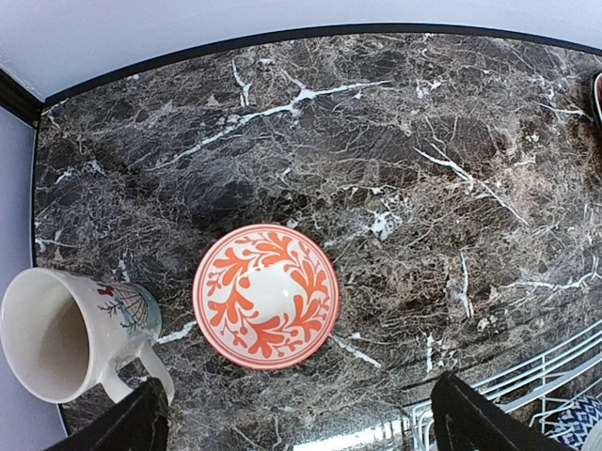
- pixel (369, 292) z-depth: 30.2 centimetres
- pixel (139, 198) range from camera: 31.5 centimetres
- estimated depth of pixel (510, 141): 33.3 centimetres
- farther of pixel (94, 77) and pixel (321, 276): pixel (94, 77)
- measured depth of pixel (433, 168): 32.4 centimetres
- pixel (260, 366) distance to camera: 23.2 centimetres
